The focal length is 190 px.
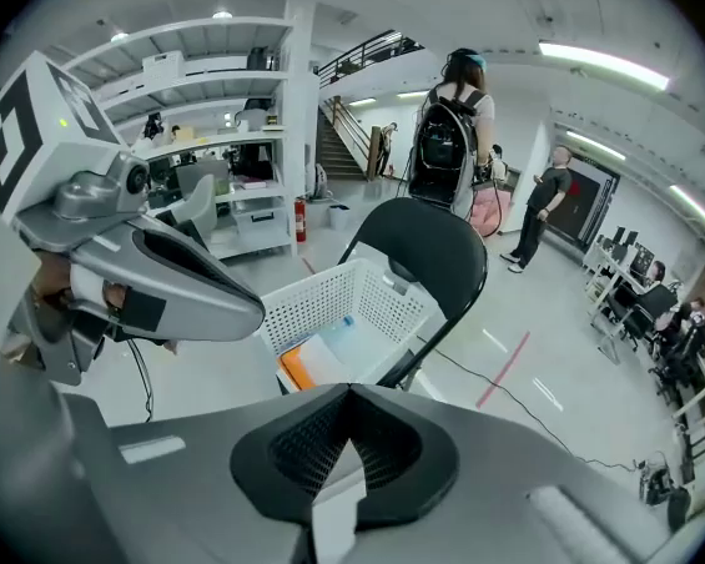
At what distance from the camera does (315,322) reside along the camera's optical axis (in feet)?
1.704

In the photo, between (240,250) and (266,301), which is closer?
(266,301)

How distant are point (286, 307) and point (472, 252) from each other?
0.434 m

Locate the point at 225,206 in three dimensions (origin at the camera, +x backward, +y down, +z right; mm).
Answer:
(-1689, -803, -1324)

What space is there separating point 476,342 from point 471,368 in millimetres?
227

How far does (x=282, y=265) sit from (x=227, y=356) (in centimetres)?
90.2

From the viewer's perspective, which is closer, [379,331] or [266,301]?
[266,301]

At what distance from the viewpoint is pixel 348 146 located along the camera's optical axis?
4.461 meters

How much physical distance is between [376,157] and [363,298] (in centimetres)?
438.3

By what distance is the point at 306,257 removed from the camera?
5.602 feet

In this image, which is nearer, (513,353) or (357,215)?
(513,353)

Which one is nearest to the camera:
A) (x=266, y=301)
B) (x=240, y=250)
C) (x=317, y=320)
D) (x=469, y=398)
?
(x=266, y=301)

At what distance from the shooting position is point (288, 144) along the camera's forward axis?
4.642 ft

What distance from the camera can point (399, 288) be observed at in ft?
1.553

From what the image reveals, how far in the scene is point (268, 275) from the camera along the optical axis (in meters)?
1.459

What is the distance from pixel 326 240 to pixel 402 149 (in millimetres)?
4158

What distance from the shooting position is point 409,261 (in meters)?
0.492

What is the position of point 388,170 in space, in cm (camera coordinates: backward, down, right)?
(-492.6, -318.6, 102.9)

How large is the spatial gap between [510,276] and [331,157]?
4322 millimetres

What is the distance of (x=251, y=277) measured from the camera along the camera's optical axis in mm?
1411

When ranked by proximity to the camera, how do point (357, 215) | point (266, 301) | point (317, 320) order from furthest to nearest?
point (357, 215), point (317, 320), point (266, 301)

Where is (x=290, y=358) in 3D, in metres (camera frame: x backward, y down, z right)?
(-0.361, 0.158, -0.129)

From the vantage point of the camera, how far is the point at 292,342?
48.4 centimetres
